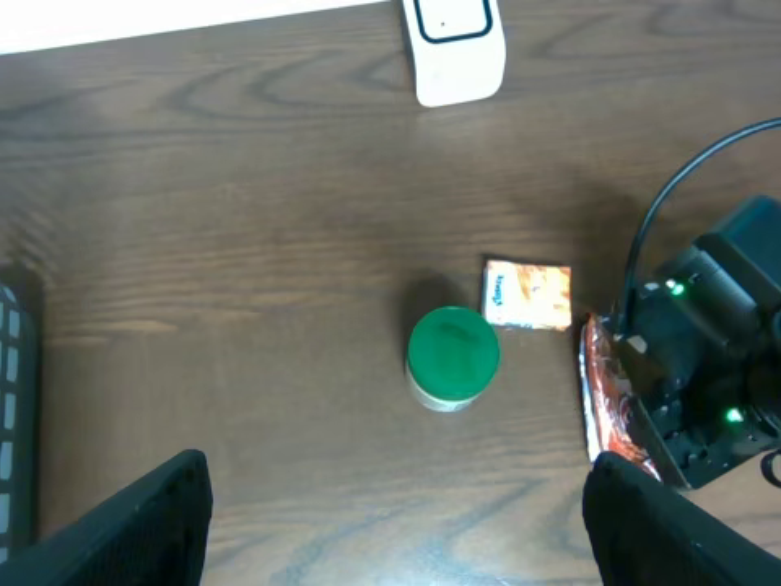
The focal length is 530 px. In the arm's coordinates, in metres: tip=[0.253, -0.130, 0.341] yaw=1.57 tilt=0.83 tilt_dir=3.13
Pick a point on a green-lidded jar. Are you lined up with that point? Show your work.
Green-lidded jar: at (453, 342)
Going straight down, the gripper lands at: (383, 493)
Offset right in the picture ≈ 0.047 m
Offset up in the picture ≈ 0.101 m
Picture right, in the arm's axes = (cos(yaw), sin(yaw)) = (cos(1.57), sin(1.57)) = (0.001, 1.000)
Picture up, in the arm's axes = (-sin(yaw), cos(yaw)) = (-1.000, 0.001)
Move = offset right * picture right + offset up * picture up = 0.047 * (0.001, 1.000) + 0.101 * (-1.000, 0.001) = (-0.101, 0.047) m
Target = tip + move = (0.253, -0.130) + (-0.101, 0.047) = (0.152, -0.083) m
Length of the move = sqrt((-0.101)^2 + 0.047^2) = 0.111 m
Lined up (within 0.02 m)? 0.111 >= 0.02, so no
